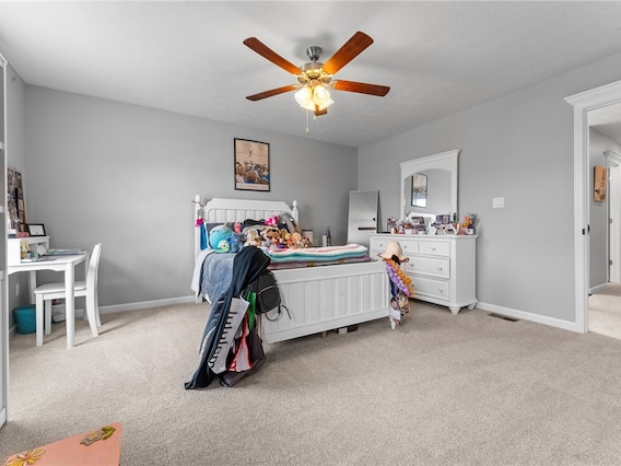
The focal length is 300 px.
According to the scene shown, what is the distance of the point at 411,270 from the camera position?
4.16 m

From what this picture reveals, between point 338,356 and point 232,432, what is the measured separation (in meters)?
1.07

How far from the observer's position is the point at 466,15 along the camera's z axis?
86.3 inches

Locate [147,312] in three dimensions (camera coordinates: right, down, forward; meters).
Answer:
(-2.05, 1.00, 3.91)

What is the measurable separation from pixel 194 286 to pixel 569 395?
388cm

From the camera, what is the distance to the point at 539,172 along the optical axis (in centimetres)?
324

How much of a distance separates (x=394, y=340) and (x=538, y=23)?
2.85 m

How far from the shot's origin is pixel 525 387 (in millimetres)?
1907

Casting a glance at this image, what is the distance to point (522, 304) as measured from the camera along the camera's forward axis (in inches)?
133

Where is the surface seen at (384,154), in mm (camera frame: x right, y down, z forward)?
(1349, -1418, 5405)

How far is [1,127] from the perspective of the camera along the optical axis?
5.75 ft

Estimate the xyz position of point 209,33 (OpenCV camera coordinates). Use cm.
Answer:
(-82, -163, 251)

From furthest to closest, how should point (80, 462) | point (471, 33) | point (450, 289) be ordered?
point (450, 289) > point (471, 33) > point (80, 462)

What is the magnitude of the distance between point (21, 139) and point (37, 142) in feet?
0.53

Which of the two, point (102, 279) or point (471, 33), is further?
point (102, 279)

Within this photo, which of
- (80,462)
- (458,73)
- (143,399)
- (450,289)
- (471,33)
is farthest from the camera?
(450,289)

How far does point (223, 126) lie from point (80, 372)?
3524 mm

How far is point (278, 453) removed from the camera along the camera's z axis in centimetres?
143

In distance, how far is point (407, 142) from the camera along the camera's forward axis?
4.92m

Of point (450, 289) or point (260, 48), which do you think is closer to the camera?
point (260, 48)

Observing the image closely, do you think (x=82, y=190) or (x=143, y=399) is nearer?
(x=143, y=399)

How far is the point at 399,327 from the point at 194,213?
3.18 meters

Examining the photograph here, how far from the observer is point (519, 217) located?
3425mm
